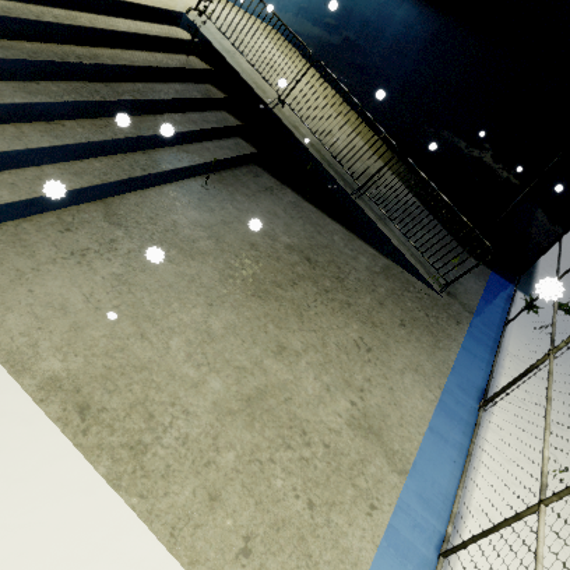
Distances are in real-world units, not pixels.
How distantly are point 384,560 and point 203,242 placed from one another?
3826 millimetres

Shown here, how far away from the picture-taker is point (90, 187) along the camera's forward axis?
4.96 meters

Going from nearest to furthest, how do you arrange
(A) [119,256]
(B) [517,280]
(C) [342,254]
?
(A) [119,256]
(C) [342,254]
(B) [517,280]

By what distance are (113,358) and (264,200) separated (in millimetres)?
4295

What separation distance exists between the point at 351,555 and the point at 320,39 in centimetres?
1036

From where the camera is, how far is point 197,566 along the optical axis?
280cm

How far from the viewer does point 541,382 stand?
23.0ft

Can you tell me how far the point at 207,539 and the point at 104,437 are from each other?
1.02 metres

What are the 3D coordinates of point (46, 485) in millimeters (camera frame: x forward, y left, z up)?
(2564, 1484, -1251)

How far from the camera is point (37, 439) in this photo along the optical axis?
8.98 ft

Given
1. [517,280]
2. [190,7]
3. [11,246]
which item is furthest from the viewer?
[517,280]

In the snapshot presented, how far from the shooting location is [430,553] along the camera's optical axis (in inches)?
149

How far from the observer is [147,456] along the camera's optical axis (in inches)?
125

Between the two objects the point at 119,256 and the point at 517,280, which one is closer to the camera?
the point at 119,256

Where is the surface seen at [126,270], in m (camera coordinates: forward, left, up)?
(4.54, 1.69, 0.15)

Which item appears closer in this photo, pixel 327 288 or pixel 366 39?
pixel 327 288

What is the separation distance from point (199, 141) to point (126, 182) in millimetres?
2124

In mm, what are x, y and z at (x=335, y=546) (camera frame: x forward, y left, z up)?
(3407, -367, -1982)

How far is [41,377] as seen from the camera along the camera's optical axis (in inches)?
126

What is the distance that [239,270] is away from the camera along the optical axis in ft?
18.1

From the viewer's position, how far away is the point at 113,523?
261 centimetres

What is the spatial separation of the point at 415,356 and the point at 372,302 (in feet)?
3.12
